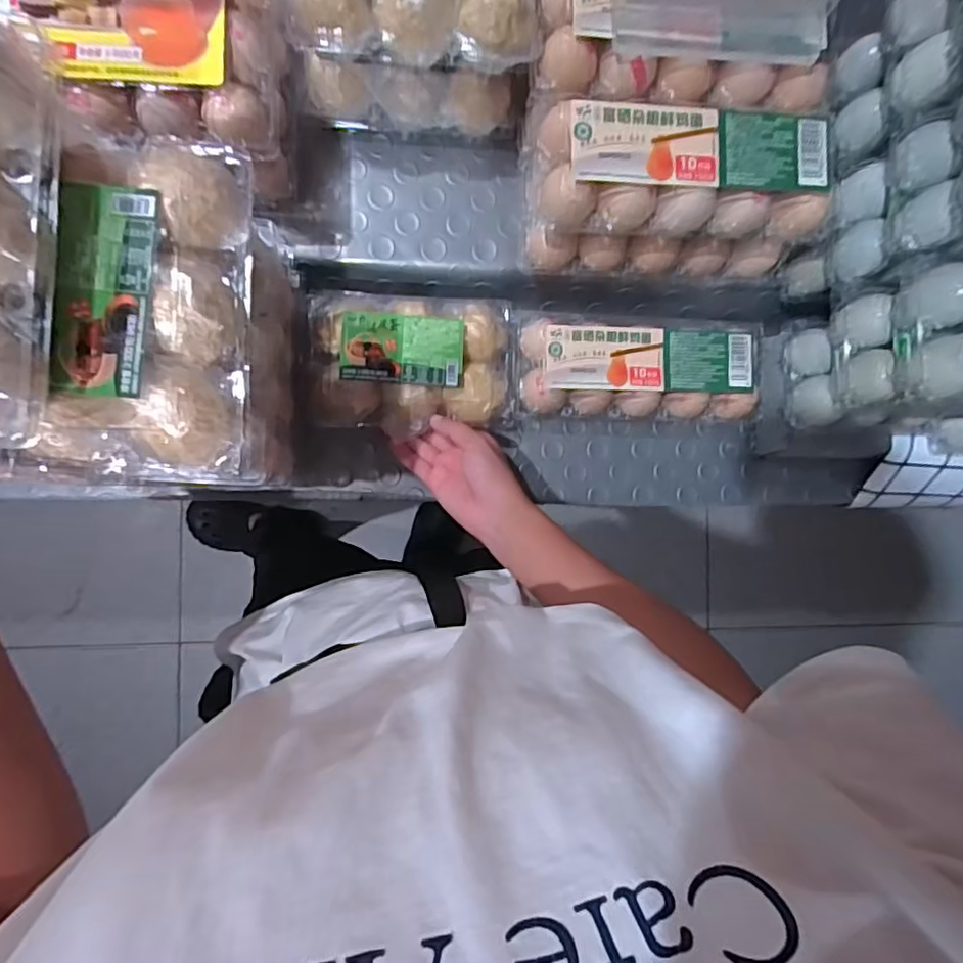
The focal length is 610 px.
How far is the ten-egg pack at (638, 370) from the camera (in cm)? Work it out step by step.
Edge pixels: (525, 369), (754, 376)
True size: about 21.1 cm
Apparent size = sqrt((754 - 525)^2 + (376 - 369)^2) = 229 px
Distance from the camera = focal length * true size / apparent size = 610 * 21.1 / 229 = 56.2 cm
